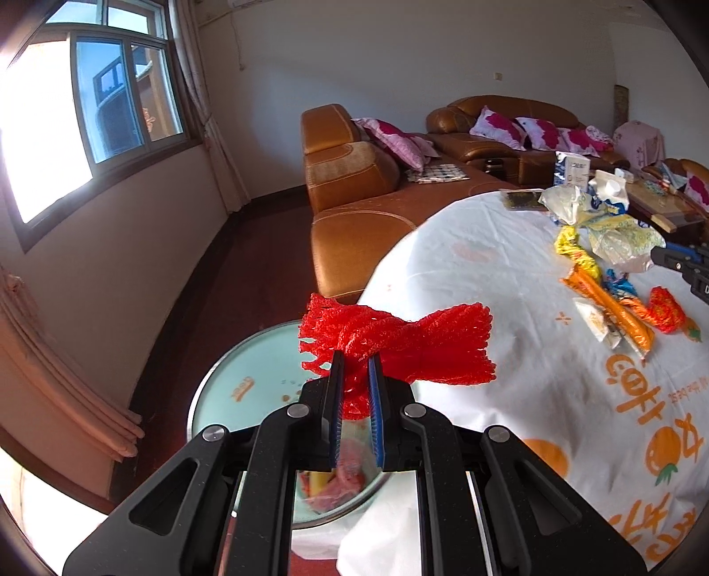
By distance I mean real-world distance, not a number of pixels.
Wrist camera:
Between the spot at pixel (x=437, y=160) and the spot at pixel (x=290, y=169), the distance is 1.47 m.
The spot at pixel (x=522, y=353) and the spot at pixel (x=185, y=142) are 2.32 m apart.
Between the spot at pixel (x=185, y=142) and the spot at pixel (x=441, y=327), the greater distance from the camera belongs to the spot at pixel (x=185, y=142).
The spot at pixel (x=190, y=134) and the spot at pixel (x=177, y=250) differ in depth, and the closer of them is the spot at pixel (x=177, y=250).
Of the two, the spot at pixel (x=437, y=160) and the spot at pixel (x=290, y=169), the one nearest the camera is the spot at pixel (x=437, y=160).
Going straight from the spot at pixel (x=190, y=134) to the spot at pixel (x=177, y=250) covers 1.12 m.
